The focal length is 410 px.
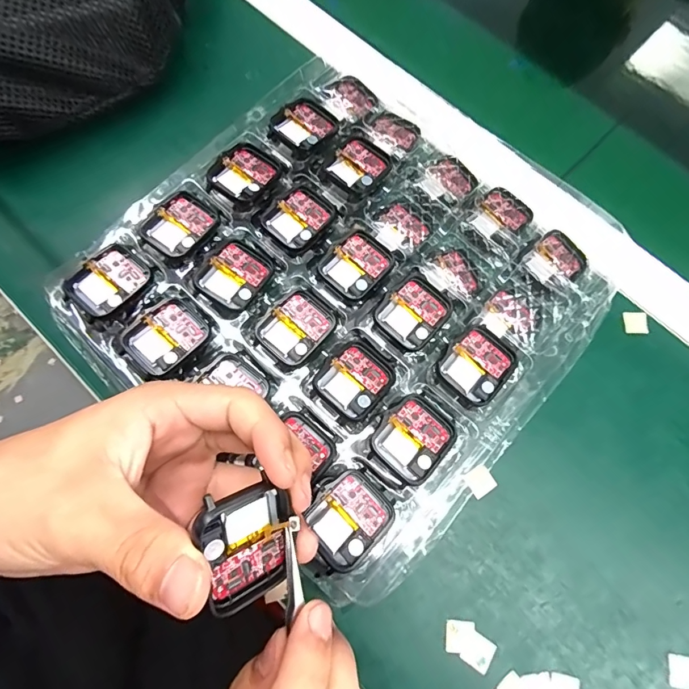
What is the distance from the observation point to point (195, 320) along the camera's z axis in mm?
246

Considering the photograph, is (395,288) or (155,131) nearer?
(395,288)

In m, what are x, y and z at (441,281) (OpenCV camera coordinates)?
(0.063, -0.041, 0.265)

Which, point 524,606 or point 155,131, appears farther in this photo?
point 155,131

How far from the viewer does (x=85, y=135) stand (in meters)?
0.294

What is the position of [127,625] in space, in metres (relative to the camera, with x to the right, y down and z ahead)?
(-0.163, 0.211, 0.305)

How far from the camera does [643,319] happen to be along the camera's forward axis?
11.13 inches

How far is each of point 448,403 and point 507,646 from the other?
0.135 meters

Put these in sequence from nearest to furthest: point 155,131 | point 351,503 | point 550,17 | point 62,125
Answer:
point 351,503, point 62,125, point 155,131, point 550,17

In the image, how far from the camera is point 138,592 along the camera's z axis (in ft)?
0.420

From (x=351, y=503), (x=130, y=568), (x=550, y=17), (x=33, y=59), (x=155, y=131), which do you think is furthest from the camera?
(x=550, y=17)

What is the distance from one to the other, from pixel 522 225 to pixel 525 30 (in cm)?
73.5

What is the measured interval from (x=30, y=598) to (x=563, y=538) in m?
0.367

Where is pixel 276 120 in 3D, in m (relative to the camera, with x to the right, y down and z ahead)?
(-0.048, -0.158, 0.285)

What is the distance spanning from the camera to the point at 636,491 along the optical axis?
0.798 ft

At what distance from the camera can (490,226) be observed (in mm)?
285

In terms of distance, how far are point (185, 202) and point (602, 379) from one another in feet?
0.973

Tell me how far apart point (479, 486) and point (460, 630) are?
3.05 inches

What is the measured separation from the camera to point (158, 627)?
0.311 m

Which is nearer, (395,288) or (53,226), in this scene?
(395,288)

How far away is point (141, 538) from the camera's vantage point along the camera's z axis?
0.135m

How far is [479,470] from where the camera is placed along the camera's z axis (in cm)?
25.0

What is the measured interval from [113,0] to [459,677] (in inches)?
17.96
